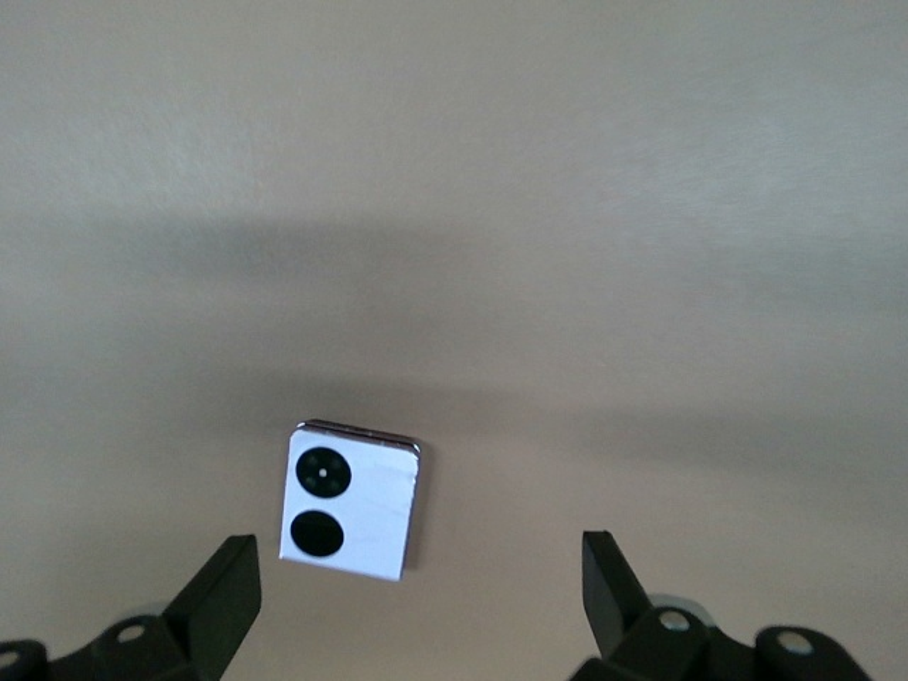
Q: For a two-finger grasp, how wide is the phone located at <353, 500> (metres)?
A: ~0.07 m
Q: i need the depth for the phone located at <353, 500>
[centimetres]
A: ~30 cm
